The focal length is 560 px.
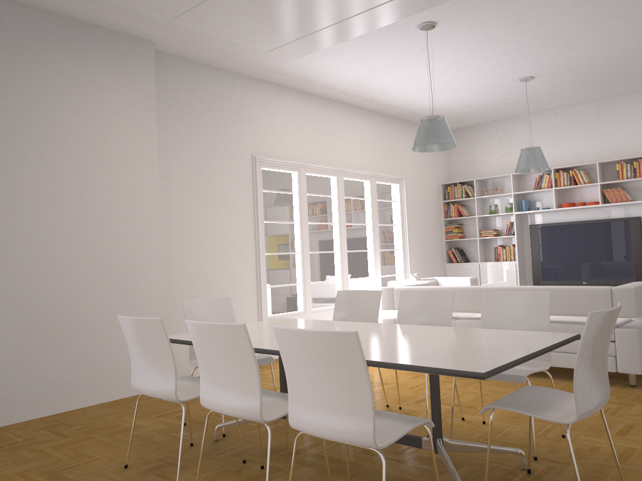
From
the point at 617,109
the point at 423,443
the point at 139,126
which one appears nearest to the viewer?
the point at 423,443

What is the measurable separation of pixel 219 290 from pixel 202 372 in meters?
3.44

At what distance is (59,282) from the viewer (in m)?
4.80

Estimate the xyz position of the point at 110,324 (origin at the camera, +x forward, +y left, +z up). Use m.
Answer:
(5.12, 1.94, -0.88)

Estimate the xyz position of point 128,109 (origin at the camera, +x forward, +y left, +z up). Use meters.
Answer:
(5.41, 1.87, 1.16)

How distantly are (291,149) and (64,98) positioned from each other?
9.98 ft

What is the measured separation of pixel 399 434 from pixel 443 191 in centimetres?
829

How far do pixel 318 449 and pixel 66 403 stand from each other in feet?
8.23

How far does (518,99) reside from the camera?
8.48 metres

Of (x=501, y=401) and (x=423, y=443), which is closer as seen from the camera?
(x=501, y=401)

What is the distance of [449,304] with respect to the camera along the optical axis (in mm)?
4101

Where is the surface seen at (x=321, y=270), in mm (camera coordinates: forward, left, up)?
(7670, -4, -572)

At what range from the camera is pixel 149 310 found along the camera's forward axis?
17.8 feet

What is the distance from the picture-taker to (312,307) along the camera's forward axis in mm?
7486

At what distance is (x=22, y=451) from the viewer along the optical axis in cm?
375

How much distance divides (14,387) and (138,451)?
153 cm

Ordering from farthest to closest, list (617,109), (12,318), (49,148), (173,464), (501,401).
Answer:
1. (617,109)
2. (49,148)
3. (12,318)
4. (173,464)
5. (501,401)

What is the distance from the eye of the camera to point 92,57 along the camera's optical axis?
5170mm

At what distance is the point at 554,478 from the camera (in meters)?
2.92

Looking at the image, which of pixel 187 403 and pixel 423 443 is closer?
pixel 423 443

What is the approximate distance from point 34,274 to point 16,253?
0.23 meters

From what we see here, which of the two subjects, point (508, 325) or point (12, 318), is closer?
point (508, 325)

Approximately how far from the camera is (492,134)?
9918mm
